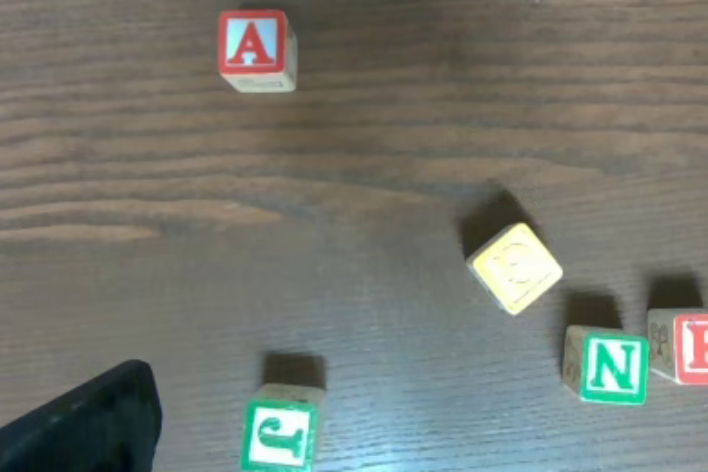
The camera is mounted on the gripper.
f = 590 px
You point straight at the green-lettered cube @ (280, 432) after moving 6.4 centimeters to the left and 13.0 centimeters down.
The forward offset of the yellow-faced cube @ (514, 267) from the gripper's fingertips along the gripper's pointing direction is 14.8 centimeters.
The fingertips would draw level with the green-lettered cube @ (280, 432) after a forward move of 10.6 centimeters.
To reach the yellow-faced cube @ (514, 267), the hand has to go right.
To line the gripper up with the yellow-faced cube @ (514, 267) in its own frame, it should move 3.6 centimeters to the right and 7.4 centimeters down.
